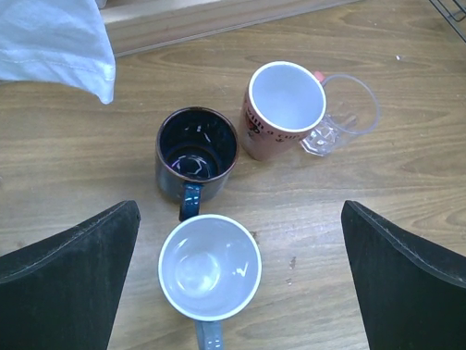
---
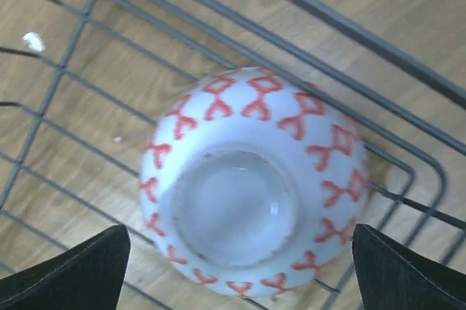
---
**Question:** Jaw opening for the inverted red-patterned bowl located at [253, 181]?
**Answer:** 96 mm.

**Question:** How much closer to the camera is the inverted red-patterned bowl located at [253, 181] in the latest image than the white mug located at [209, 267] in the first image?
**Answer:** 162 mm.

